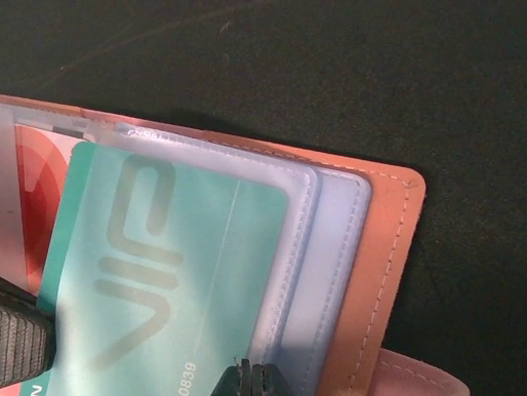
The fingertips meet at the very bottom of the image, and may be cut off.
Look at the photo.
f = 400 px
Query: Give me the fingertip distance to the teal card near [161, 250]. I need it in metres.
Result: 0.04 metres
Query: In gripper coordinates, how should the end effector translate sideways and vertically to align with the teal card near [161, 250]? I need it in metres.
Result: left: 0.02 metres, then up: 0.03 metres
